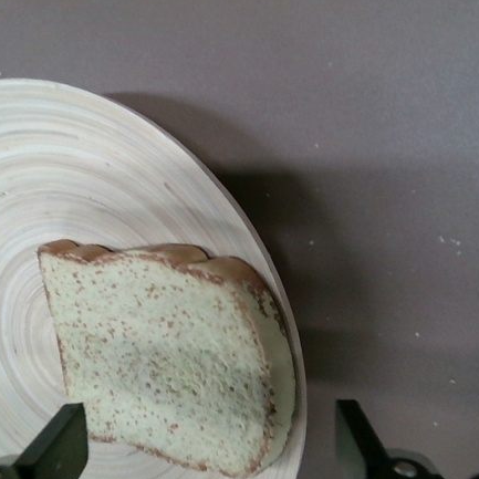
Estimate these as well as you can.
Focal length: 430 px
What is the toast at 166,358's position relative to the fingertips, in the tool frame (centimetres)? Say it as you would aloud.
=> left two centimetres / up zero centimetres / forward four centimetres
